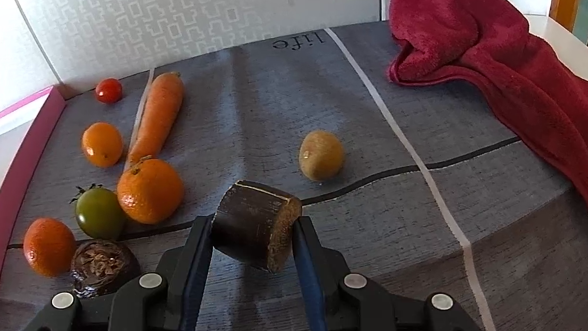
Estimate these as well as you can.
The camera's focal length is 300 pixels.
### In a pixel editor, which arrow, right or left, would you hold to drag a marker placed on the carrot over to the small yellow fruit at <321, 155>?
right

### If the photo were rotated 90 degrees clockwise, would the dark brown cylindrical stub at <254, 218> appear below or above the dark wrinkled fruit at <104, 264>?
below

### For someone looking through this camera's viewfinder, is the red tomato at <109, 92> on their left or right?
left

### Pushed sideways the long way to the frame's border, which border does the red tomato at <109, 92> hit, left or right?
right

### Which way should a wrist camera swing, right or left, to re-center its view from the small yellow fruit at <321, 155> to the carrot?
left

### If the red tomato at <109, 92> and the dark brown cylindrical stub were towed in a line straight toward the camera, would the dark brown cylindrical stub be in front?
yes

